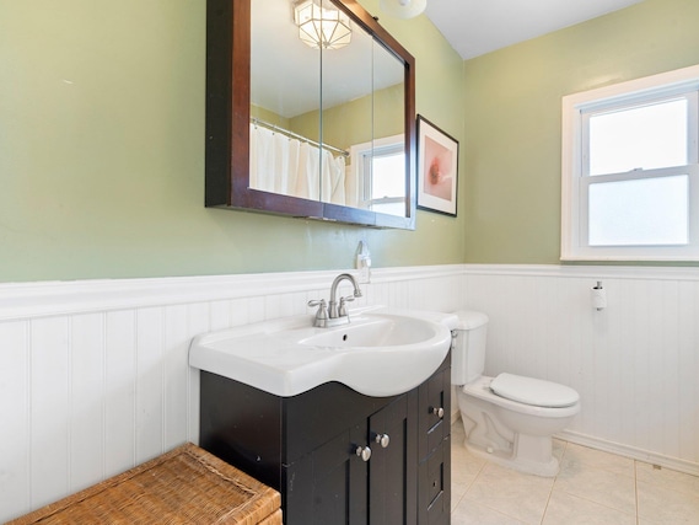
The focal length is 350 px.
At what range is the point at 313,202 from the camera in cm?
110

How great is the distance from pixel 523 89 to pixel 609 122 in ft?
1.72

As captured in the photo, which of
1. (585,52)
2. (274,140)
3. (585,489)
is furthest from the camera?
(585,52)

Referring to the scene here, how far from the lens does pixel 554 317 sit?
6.63 ft

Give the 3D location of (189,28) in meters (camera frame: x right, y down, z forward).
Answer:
(-0.41, -0.60, 0.90)

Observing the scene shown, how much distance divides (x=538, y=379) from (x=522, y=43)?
206 centimetres

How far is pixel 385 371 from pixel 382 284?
2.60 feet

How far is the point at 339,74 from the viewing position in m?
1.27

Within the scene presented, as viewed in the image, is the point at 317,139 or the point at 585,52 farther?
the point at 585,52

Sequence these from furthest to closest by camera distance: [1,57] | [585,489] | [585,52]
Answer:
1. [585,52]
2. [585,489]
3. [1,57]

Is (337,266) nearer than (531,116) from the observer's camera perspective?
Yes

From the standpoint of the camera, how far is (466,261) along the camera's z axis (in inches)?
92.6

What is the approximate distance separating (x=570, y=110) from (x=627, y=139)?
340 millimetres

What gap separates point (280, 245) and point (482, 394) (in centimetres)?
138

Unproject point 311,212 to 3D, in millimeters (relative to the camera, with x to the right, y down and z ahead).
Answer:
(-117, -157, 1084)

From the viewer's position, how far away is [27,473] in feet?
2.20

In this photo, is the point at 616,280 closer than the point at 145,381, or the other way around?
the point at 145,381

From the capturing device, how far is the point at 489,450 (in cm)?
185

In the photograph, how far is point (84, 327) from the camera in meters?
0.73

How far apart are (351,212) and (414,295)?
2.46 ft

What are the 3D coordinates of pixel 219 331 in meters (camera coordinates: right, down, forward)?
(-0.35, 0.18, 0.94)

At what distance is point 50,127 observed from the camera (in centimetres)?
69

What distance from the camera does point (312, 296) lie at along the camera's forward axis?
4.04ft
